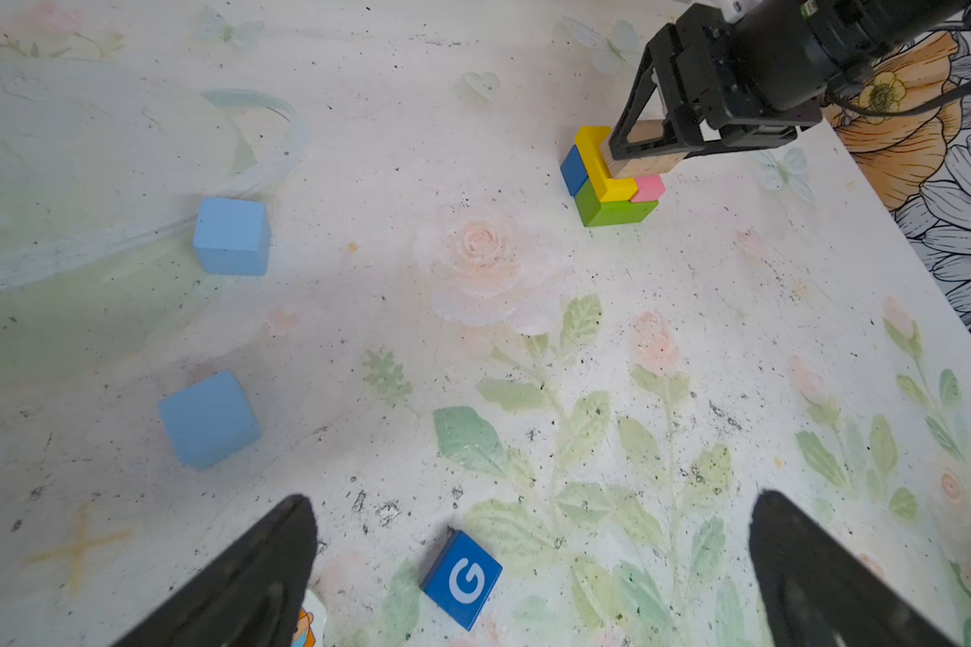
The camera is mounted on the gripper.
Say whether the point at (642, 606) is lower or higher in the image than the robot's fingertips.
lower
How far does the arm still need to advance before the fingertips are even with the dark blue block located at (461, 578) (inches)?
2.9 inches
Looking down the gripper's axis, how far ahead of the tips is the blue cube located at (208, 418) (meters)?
0.093 meters
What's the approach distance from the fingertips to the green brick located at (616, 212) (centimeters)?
28.6 centimeters
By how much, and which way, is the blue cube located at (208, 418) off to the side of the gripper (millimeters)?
147 millimeters left
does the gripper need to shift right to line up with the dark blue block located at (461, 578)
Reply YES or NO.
NO
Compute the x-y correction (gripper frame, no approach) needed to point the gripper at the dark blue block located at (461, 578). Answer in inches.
1.4 inches left, 5.7 inches down
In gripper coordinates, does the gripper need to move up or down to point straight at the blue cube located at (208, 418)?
down
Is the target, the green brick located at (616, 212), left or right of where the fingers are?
right
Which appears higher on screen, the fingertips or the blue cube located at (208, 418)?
the blue cube located at (208, 418)
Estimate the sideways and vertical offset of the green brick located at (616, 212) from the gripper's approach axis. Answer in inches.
2.7 inches right, 1.6 inches down
